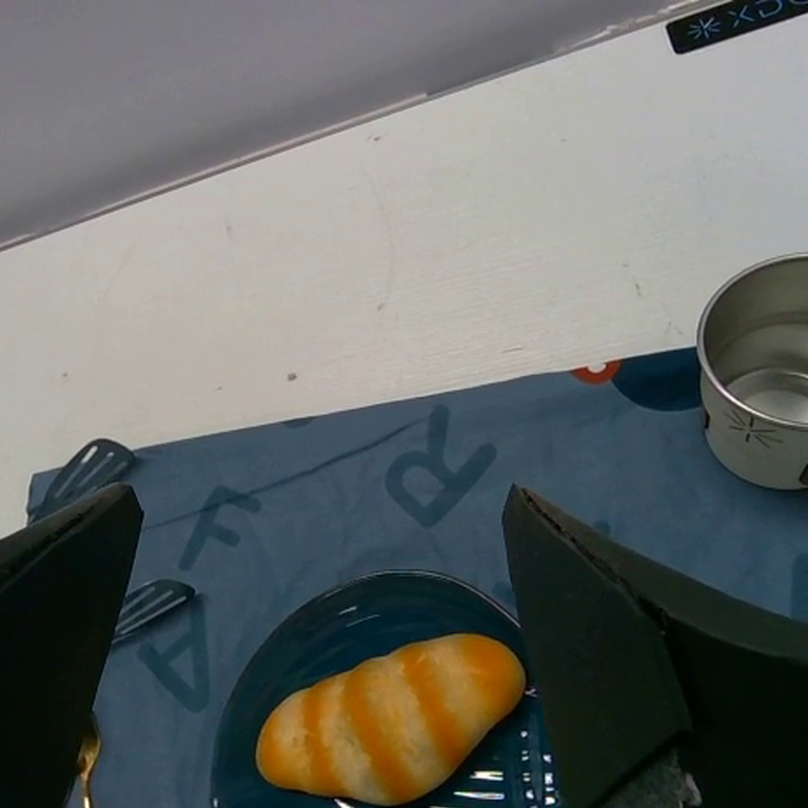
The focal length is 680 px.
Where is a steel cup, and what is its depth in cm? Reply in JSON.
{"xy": [803, 335], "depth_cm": 30.0}
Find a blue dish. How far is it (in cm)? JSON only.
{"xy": [500, 791], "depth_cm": 29.1}
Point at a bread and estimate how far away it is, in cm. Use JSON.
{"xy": [377, 735], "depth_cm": 29.2}
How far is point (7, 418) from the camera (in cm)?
54.5
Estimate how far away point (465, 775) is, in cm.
29.9
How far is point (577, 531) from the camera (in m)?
0.12
